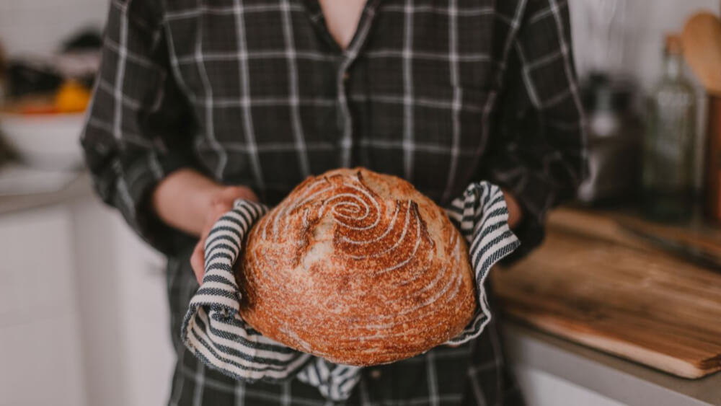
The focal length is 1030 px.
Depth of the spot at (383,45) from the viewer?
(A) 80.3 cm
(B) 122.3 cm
(B) 122.3 cm
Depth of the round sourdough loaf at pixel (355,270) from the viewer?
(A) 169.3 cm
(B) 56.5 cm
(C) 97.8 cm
(C) 97.8 cm
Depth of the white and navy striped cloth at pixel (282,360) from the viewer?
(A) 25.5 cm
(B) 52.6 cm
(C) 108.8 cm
(C) 108.8 cm
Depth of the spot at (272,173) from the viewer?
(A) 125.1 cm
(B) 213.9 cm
(A) 125.1 cm
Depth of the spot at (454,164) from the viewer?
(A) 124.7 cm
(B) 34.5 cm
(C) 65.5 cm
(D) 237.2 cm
(A) 124.7 cm
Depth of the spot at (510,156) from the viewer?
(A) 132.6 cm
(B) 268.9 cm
(A) 132.6 cm
